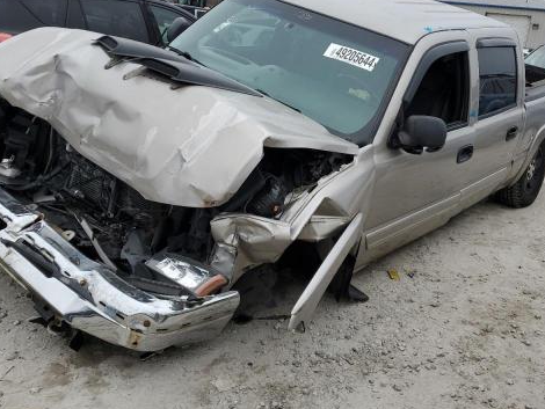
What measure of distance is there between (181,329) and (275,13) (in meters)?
2.48

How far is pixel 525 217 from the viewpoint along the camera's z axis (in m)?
6.27

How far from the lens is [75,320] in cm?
262

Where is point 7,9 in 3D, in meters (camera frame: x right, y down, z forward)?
(-2.39, -1.76, 5.36)

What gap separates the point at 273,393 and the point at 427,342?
3.84ft

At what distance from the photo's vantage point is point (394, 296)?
415cm

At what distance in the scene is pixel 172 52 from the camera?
3.90 meters

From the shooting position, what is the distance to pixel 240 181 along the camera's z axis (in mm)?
2636

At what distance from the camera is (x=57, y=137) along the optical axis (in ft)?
12.0

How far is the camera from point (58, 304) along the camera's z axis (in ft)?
8.70

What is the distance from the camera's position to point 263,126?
2.77 m

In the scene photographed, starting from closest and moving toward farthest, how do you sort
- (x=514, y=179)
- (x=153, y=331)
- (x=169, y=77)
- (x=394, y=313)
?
1. (x=153, y=331)
2. (x=169, y=77)
3. (x=394, y=313)
4. (x=514, y=179)

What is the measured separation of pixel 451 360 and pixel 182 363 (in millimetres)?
1578

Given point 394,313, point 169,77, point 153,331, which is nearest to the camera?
point 153,331

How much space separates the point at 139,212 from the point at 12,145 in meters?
1.12

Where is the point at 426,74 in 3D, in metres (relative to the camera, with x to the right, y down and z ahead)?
(0.99, -0.84, 3.80)

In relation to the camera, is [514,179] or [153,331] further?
[514,179]

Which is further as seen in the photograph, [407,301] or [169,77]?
[407,301]

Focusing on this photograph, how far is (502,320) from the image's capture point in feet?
13.4

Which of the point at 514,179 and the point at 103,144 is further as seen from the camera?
the point at 514,179

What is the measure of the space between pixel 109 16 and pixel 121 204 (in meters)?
3.71

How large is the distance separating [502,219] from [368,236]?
3018 millimetres

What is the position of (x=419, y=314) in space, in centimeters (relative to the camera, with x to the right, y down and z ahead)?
(98, 74, 397)
